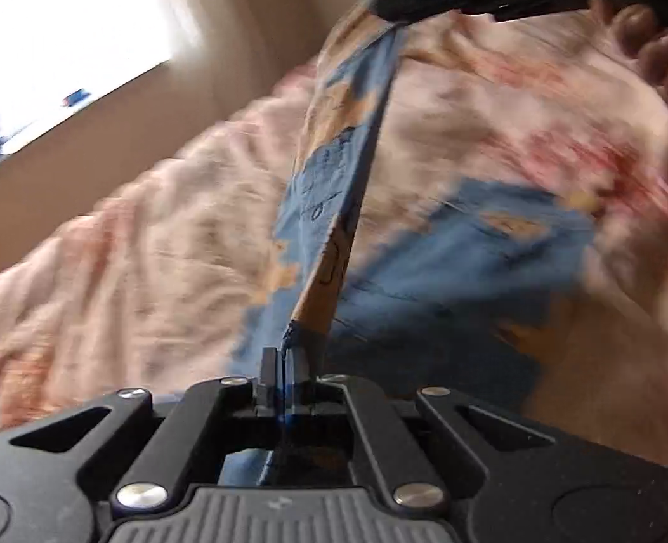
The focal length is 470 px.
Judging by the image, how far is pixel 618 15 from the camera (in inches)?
6.24

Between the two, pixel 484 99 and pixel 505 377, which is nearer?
pixel 505 377

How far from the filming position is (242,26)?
1.456m

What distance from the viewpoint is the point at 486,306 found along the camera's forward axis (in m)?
0.255

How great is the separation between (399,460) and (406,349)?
0.612 ft

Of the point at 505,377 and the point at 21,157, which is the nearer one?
the point at 505,377

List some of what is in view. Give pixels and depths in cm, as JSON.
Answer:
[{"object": "floral bed", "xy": [86, 262], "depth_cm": 41.9}, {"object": "blue patterned pants", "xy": [479, 250], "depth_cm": 28.6}]

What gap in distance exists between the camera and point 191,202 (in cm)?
44.1

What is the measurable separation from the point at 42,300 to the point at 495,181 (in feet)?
1.369

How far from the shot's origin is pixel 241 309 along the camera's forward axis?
331 millimetres

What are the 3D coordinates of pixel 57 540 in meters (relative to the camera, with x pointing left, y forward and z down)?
(0.034, 0.046, 0.036)

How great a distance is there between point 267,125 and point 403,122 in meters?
0.166

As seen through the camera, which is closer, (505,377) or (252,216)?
(505,377)

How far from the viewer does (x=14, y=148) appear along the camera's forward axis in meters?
1.291

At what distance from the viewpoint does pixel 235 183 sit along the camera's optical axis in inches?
17.51

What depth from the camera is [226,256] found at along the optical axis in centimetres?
37.4

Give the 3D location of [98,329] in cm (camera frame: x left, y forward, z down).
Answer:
(19.2, 35.2, 5.0)

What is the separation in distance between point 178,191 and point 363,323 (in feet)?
0.914
